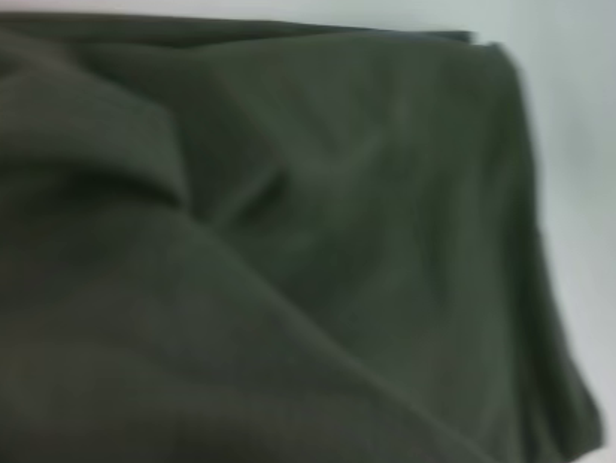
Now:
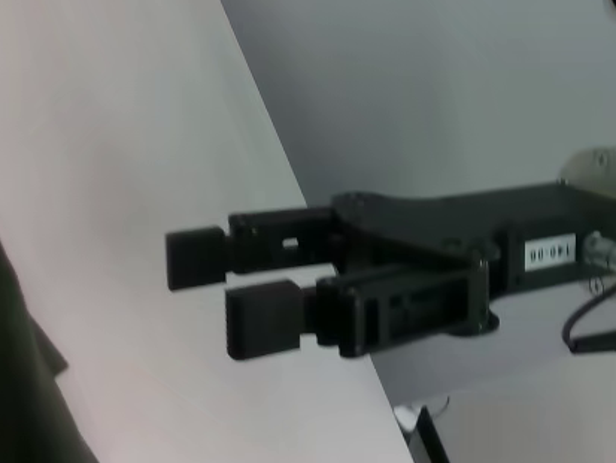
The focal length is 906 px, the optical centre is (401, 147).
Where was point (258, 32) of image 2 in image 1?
out of view
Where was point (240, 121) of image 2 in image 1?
out of view
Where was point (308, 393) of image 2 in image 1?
out of view
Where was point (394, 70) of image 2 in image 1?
out of view
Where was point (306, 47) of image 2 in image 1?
out of view
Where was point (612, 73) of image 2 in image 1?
out of view
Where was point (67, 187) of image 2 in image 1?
[555, 109]
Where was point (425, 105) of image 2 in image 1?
out of view
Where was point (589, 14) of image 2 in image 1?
out of view
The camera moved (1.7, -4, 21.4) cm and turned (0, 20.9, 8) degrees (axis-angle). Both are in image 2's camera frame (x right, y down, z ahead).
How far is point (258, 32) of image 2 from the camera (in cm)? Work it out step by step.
Same point in image 1: out of view, so can't triangulate
Estimated depth ≈ 65.7 cm
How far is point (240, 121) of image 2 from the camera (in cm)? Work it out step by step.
Same point in image 1: out of view, so can't triangulate
Estimated depth ≈ 57.6 cm
